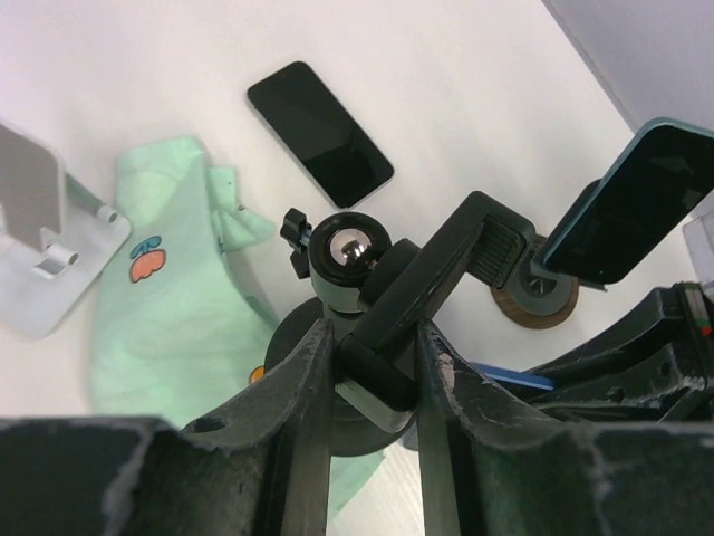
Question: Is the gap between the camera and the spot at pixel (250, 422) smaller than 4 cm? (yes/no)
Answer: no

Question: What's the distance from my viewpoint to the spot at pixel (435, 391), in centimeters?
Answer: 9.0 cm

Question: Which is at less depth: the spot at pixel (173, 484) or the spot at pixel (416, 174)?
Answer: the spot at pixel (173, 484)

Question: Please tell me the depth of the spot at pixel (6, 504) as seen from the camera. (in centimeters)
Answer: 3.3 cm

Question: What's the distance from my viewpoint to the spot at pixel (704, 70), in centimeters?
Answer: 49.8 cm

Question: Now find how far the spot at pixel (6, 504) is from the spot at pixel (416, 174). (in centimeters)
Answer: 45.3 cm

